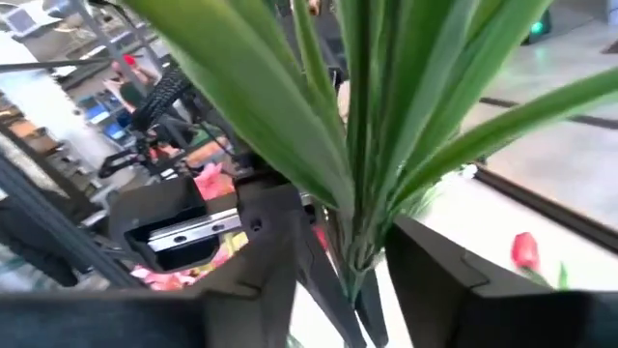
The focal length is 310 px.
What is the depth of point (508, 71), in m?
2.547
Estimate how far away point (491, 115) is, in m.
2.196
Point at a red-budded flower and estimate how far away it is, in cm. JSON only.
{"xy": [524, 250], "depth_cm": 41.8}
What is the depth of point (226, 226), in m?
0.170
